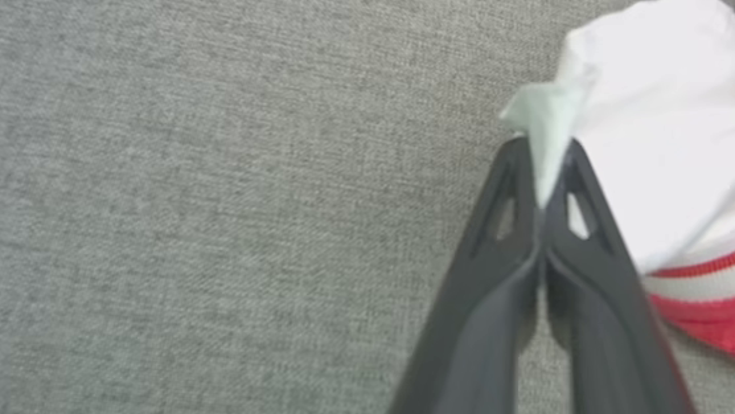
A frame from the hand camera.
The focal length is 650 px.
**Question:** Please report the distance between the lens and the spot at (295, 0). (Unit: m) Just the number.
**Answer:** 0.170

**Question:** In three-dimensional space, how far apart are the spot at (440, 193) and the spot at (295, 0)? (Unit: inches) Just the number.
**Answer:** 2.5

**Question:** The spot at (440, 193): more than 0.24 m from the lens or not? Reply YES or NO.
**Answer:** NO

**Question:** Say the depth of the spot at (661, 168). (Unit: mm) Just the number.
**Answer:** 123

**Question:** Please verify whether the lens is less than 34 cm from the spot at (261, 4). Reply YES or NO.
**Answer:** YES

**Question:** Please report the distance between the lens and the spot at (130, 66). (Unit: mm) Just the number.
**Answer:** 160

